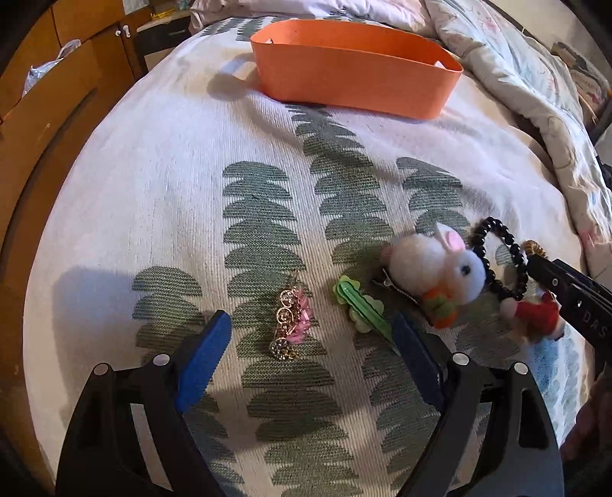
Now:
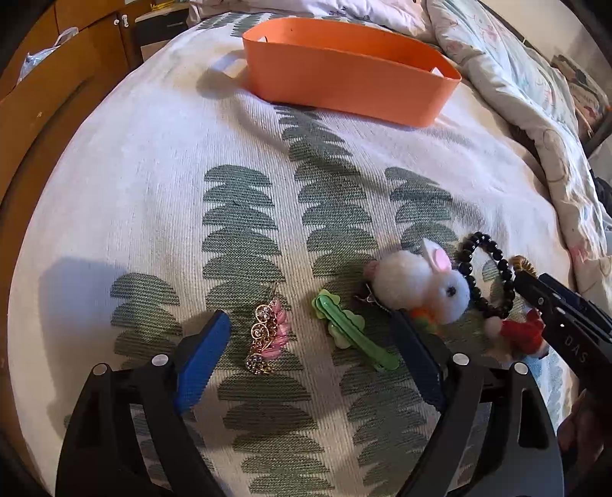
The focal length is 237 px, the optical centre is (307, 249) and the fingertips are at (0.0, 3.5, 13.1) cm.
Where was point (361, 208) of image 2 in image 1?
[376, 197]
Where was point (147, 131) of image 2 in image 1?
[161, 134]
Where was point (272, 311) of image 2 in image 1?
[296, 297]
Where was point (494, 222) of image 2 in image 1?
[504, 208]
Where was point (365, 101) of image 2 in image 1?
[373, 96]
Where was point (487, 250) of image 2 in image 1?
[499, 235]
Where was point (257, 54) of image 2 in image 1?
[265, 55]
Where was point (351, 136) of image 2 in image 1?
[362, 130]
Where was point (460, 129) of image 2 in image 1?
[465, 120]
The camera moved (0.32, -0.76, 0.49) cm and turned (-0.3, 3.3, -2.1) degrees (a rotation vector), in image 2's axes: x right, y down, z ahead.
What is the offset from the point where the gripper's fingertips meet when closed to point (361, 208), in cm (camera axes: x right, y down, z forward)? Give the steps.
In image 1: (376, 197)
Lens distortion: small
Corrected for the turn = (376, 197) rotated by (0.3, -3.3, 2.1) degrees = (363, 199)
Shift in y = 199 - 208 = -9 px, too small to triangulate
Depth by eye ≈ 15.2 cm
Right of the camera ≈ 3.6 cm
Down from the camera ≈ -2.7 cm
From the fingertips = (right, down, depth) - fingertips = (3.6, -2.7, 15.2) - (0.0, 3.5, 13.1) = (3.6, -6.2, 2.1) cm
Would closing now pinch that exact spot? no
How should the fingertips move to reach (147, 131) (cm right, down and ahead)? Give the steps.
In image 1: (161, 134)
Lens distortion: too large to triangulate
Depth by eye ≈ 14.6 cm
Right of the camera ≈ -13.4 cm
Down from the camera ≈ -9.8 cm
From the fingertips = (right, down, depth) - fingertips = (-13.4, -9.8, 14.6) - (0.0, 3.5, 13.1) = (-13.4, -13.3, 1.5) cm
Would closing now pinch that exact spot? no
